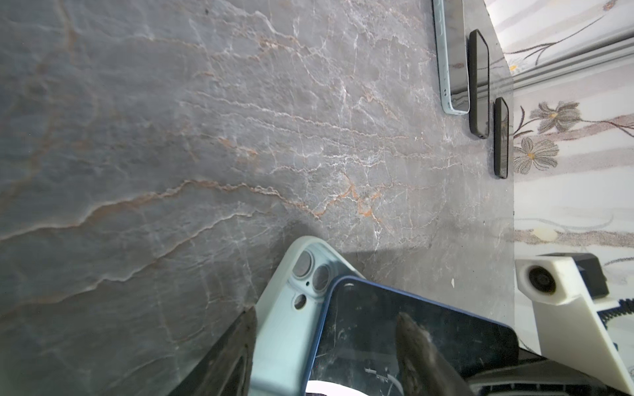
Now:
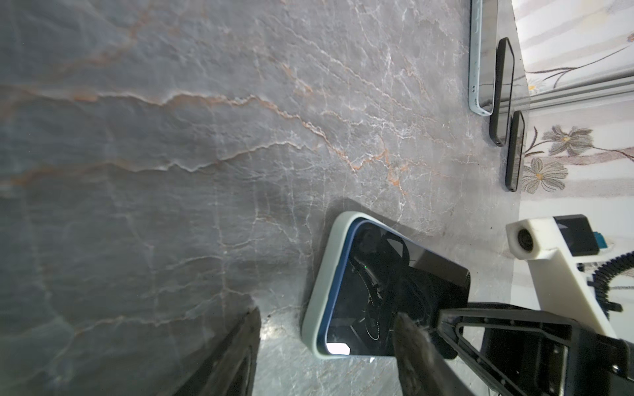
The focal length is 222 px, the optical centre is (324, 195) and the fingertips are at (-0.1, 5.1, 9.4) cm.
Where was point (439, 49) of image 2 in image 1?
[401, 64]
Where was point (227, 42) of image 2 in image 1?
[149, 136]
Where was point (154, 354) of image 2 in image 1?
out of view
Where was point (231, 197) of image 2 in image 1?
[176, 291]
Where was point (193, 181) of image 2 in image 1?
[129, 289]
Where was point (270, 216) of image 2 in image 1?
[225, 294]
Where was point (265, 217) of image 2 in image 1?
[219, 298]
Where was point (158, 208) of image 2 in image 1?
[90, 330]
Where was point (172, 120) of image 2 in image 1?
[95, 236]
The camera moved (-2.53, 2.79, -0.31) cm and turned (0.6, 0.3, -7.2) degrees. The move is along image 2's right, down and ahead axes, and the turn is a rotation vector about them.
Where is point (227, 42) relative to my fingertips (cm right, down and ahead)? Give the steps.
In image 1: (149, 136)
Lens distortion: small, but non-square pixels can throw off triangulation
Estimated depth ≈ 8.7 cm
Right of the camera ≈ -3.8 cm
Down from the camera ≈ -5.6 cm
From the fingertips = (right, down, depth) − fingertips = (-3.8, -5.6, 8.7) − (-0.1, 5.1, 9.4) = (-3.7, -10.7, -0.7) cm
Between the fingers? no
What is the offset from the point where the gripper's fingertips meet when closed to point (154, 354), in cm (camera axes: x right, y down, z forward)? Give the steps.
In image 1: out of view, so can't triangulate
Estimated depth ≈ 7.5 cm
Right of the camera ≈ -5.8 cm
Down from the camera ≈ 5.1 cm
From the fingertips = (right, down, depth) − fingertips = (-5.8, 5.1, 7.5) − (-0.1, 5.1, 9.4) = (-5.7, 0.0, -1.9) cm
Between the fingers? no
